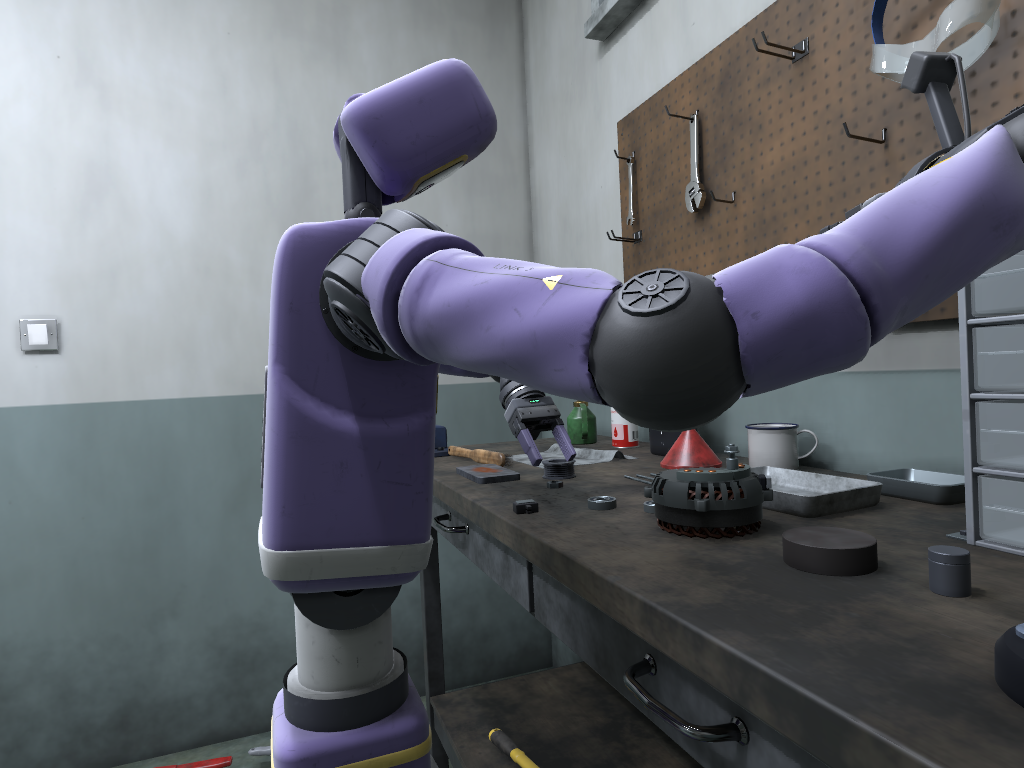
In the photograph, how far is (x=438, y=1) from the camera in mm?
2155

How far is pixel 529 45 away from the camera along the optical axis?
2.219 m

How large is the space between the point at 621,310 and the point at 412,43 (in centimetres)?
216.6

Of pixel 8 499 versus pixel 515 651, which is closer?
pixel 8 499

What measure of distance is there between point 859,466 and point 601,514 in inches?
19.81

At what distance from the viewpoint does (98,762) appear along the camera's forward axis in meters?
1.797

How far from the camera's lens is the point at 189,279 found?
188.2 centimetres

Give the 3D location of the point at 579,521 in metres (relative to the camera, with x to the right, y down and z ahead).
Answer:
(0.086, 0.176, 0.806)

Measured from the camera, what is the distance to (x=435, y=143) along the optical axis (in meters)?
0.616

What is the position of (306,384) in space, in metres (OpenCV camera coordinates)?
(-0.174, 0.000, 0.535)

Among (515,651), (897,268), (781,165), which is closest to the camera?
(897,268)

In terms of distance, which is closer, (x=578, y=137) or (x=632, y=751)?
(x=632, y=751)

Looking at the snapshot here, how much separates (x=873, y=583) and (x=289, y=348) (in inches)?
20.99

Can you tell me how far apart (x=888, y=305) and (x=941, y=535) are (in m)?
0.513

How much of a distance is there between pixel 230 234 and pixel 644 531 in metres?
1.679

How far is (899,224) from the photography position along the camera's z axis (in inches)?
11.57

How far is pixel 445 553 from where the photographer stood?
2158 mm

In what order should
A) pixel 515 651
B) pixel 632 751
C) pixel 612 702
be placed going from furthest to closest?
1. pixel 515 651
2. pixel 612 702
3. pixel 632 751

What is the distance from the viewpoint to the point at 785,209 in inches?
44.71

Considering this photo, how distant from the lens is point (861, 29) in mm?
975

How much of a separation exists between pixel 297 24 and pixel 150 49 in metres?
0.437

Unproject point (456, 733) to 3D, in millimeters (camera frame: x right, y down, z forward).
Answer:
(-129, 811, 1462)

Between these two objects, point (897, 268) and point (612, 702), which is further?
point (612, 702)
